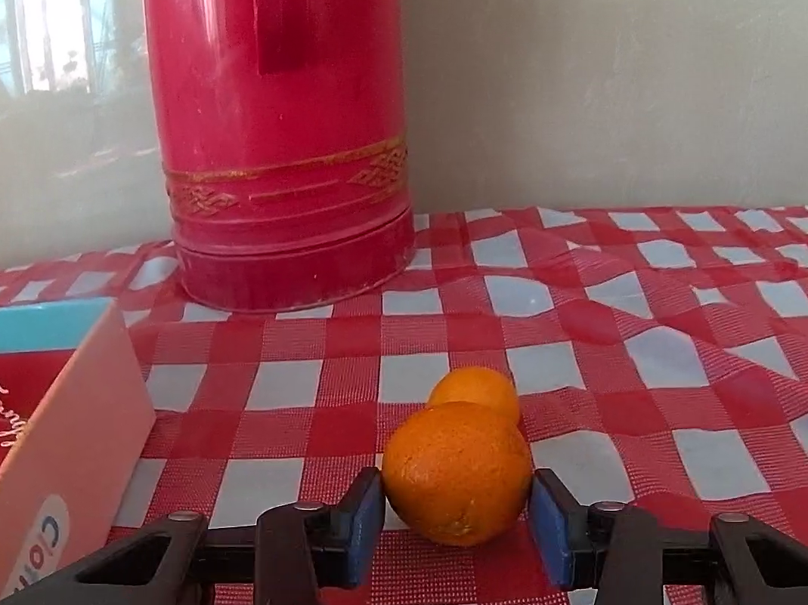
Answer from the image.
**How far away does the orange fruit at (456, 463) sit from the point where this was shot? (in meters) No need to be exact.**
It's 0.14 meters away.

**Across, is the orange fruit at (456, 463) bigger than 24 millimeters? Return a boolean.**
True

